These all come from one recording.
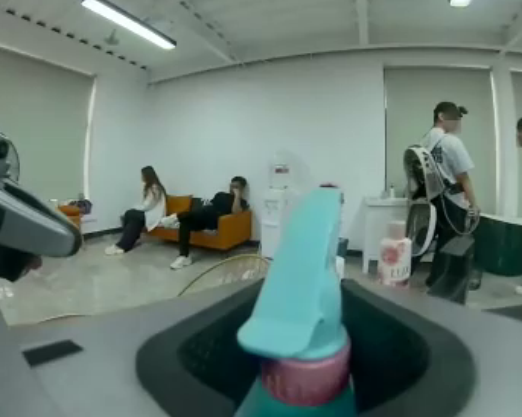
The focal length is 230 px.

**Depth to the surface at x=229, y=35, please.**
2.55 m

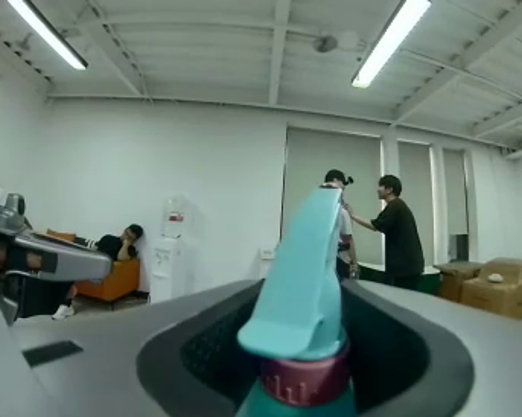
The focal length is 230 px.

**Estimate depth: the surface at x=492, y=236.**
2.78 m

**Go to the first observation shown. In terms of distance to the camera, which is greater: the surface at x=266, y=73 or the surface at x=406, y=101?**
the surface at x=266, y=73

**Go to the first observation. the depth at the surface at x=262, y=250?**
2.80 m

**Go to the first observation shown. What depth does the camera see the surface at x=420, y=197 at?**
1.61 m

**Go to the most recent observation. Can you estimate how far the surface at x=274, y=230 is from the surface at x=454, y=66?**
2.77 m

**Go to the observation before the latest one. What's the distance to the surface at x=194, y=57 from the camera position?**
3.18 m

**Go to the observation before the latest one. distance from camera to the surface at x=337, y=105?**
2.58 m

